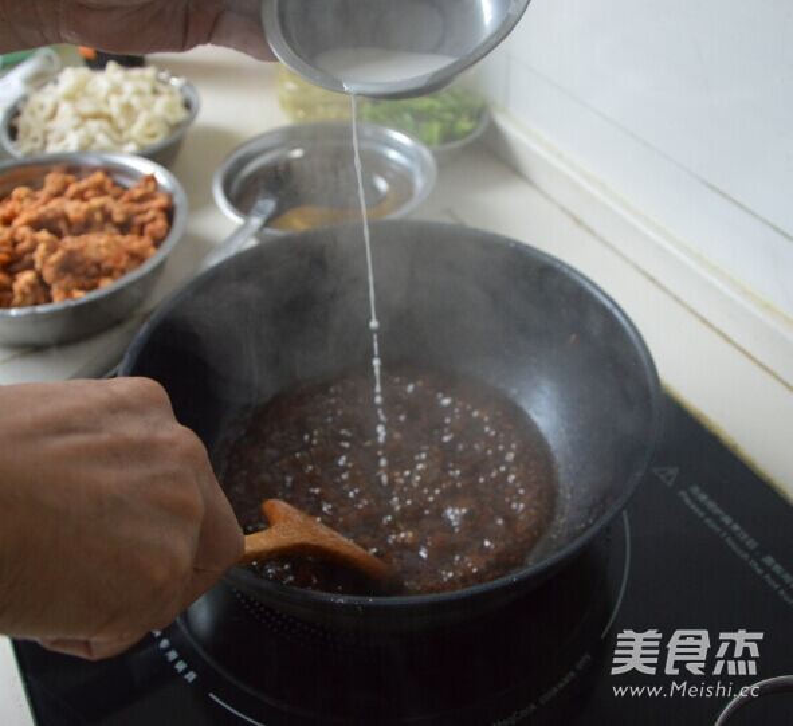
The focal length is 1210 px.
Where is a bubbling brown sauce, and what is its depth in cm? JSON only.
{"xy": [423, 493], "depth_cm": 69.6}
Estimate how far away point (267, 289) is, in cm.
73.4
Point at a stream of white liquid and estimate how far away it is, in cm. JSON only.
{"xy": [372, 301], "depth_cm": 76.9}
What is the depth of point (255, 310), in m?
0.739
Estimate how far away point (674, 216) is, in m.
0.777
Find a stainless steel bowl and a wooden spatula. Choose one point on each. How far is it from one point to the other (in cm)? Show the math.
Stainless steel bowl: pixel (325, 168), depth ≈ 88.6 cm
Wooden spatula: pixel (311, 544), depth ≈ 61.3 cm
Offset in the image plane ≈ 23.5 cm
Depth offset = 88.6 − 61.3 = 27.3 cm
Straight-line distance = √(offset in the image plane² + depth offset²) = √(23.5² + 27.3²) = 36.0 cm
